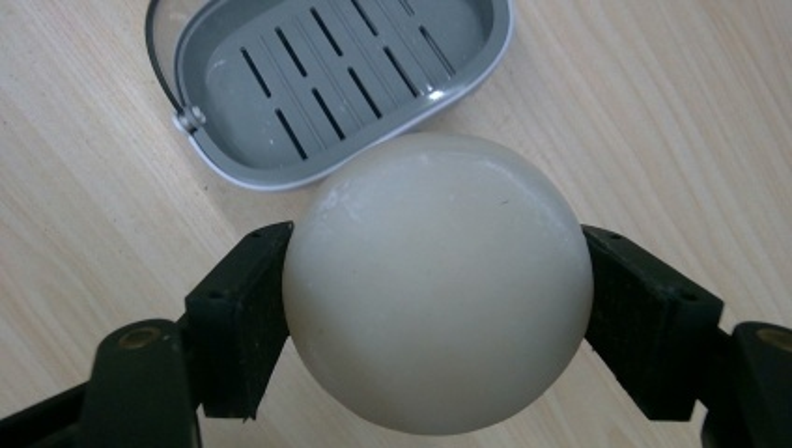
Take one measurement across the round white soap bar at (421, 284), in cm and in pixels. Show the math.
Actual span ≈ 6.2 cm
Endpoints: (284, 284), (591, 284)
Apparent span = 591 − 284 = 307 px
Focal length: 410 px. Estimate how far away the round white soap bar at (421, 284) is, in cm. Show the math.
Depth = focal length × actual span ÷ apparent span = 410 × 6.2 ÷ 307 = 8.3 cm
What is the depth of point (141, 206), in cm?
19.1
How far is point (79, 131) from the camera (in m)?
0.185
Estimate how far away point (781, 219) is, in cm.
22.2
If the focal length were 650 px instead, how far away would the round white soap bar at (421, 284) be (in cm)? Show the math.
Depth = focal length × actual span ÷ apparent span = 650 × 6.2 ÷ 307 = 13.1 cm
